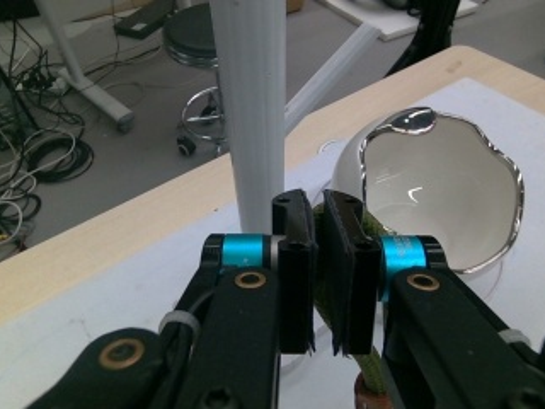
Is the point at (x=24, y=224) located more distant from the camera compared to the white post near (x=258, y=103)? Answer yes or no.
yes

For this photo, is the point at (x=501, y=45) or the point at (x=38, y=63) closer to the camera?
the point at (x=38, y=63)

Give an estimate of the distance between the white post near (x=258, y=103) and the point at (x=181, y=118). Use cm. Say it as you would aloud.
one hundred forty-four centimetres

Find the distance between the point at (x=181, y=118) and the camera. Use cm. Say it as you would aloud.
one hundred forty-seven centimetres

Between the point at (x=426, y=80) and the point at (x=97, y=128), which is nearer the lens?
the point at (x=426, y=80)

